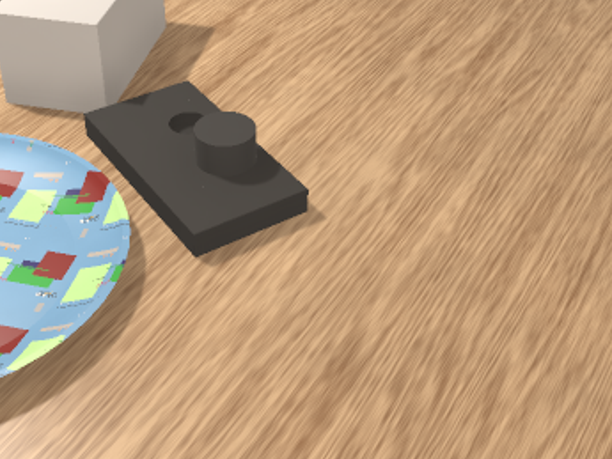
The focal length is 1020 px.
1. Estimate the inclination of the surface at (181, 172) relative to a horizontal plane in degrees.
0 deg
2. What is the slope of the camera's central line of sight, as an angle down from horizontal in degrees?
40 deg
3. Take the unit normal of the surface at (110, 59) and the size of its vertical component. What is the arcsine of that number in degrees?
0 deg
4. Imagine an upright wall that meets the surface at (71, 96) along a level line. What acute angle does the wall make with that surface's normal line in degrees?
90 deg
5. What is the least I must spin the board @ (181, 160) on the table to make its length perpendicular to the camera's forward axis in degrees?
56 deg
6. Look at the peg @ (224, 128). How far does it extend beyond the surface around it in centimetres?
2.5 cm
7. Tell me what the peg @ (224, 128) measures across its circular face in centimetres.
4.3 cm
